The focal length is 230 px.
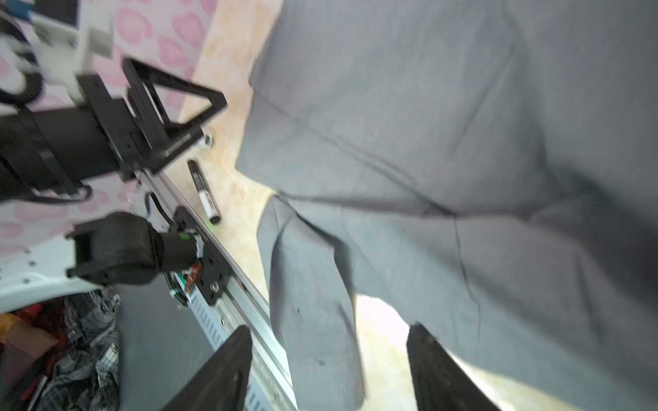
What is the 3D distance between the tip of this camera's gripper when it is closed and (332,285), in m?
0.17

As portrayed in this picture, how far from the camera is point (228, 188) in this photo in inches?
15.30

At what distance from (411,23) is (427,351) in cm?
28.6

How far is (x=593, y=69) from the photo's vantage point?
0.547 ft

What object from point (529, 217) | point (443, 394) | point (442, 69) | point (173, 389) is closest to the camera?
point (443, 394)

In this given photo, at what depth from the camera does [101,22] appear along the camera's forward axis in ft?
0.66

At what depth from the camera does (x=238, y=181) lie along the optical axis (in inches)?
14.81

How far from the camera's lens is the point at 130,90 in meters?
0.17

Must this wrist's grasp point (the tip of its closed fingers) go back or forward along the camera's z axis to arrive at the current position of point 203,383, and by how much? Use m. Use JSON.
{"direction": "back", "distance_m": 0.030}

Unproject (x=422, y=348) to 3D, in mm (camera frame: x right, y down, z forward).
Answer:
(31, 43, 75)

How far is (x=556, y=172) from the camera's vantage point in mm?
172

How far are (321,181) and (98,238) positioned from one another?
0.28 m

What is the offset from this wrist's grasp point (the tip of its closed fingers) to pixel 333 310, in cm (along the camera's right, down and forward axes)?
(0.9, 6.0, 16.6)

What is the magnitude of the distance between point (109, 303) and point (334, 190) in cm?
64.1

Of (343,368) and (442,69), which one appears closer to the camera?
(442,69)

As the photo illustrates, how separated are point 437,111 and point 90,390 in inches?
32.89

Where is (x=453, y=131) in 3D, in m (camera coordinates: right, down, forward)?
(0.116, -0.065, 0.212)

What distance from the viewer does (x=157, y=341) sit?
45.9cm

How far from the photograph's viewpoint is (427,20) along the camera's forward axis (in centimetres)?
23.4

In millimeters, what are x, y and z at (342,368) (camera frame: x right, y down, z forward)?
(17, 164, 250)

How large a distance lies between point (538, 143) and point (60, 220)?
82.2cm

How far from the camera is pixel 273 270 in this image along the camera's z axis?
10.97 inches

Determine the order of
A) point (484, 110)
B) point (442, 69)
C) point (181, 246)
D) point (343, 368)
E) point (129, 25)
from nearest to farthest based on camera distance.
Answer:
point (484, 110) → point (442, 69) → point (343, 368) → point (181, 246) → point (129, 25)

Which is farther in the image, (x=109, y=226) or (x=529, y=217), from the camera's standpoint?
(x=109, y=226)

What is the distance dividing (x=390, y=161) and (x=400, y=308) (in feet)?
0.45

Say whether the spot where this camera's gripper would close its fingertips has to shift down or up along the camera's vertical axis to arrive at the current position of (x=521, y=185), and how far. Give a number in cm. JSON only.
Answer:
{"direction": "up", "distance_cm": 6.7}

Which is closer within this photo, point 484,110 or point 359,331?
point 484,110
